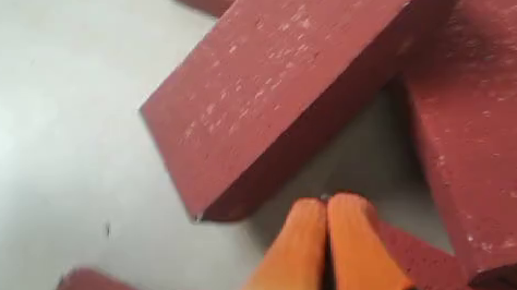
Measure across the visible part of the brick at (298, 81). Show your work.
Actual span ≈ 12.3 cm
Edge pixels: (225, 13), (344, 123)
Apparent span = sqrt((344 - 225)^2 + (123 - 13)^2) = 162 px
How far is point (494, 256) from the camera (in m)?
0.308
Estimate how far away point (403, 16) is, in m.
0.334
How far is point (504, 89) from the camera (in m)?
0.358
